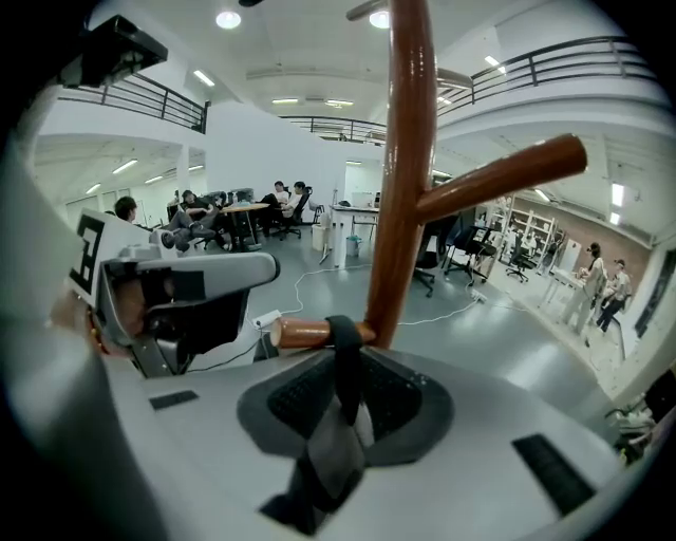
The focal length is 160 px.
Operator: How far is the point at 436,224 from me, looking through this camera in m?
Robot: 1.33
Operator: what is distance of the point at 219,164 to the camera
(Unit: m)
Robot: 3.19
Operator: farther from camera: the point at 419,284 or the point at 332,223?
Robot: point at 332,223
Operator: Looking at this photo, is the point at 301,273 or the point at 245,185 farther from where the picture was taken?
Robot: point at 245,185
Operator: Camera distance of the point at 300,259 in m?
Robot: 2.35
